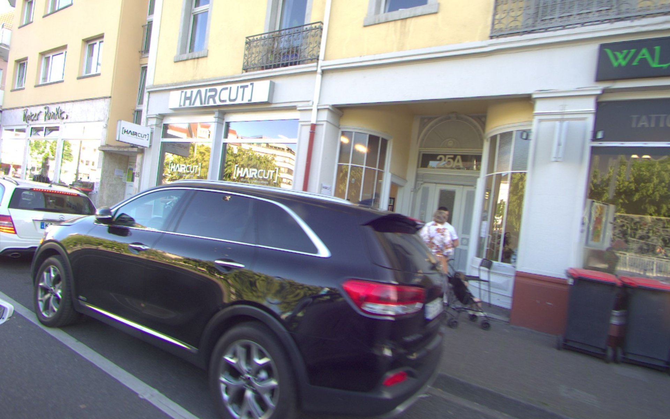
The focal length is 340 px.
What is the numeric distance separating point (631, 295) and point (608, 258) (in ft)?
3.13

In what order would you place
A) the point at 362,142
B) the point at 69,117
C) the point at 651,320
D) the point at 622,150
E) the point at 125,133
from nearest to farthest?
1. the point at 651,320
2. the point at 622,150
3. the point at 362,142
4. the point at 125,133
5. the point at 69,117

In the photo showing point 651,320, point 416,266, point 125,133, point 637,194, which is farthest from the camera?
point 637,194

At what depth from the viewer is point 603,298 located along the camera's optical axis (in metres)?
4.27

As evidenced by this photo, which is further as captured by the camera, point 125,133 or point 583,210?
point 125,133

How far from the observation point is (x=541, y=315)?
524 cm

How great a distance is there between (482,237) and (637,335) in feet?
9.49

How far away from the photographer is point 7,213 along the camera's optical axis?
5386mm

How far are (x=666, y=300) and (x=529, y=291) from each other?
1.57m

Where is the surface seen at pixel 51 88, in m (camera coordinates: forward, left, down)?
(15.07, 12.46, -5.48)

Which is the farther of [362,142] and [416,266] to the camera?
[362,142]

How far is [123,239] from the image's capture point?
10.6 ft

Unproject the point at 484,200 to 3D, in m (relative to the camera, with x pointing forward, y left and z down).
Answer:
(7.05, -3.03, -0.36)

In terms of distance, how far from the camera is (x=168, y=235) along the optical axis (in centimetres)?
294

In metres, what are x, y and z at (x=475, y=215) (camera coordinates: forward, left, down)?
(7.29, -2.94, -0.06)

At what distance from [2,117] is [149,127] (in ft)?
44.7

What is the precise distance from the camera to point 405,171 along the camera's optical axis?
9.18m

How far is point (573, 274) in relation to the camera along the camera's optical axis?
4.53 m

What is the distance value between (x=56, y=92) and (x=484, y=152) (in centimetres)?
1726

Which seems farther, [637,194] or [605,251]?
[637,194]

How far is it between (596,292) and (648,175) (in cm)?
655

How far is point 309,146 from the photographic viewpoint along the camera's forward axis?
7.58m

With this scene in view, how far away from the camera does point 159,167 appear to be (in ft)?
36.3
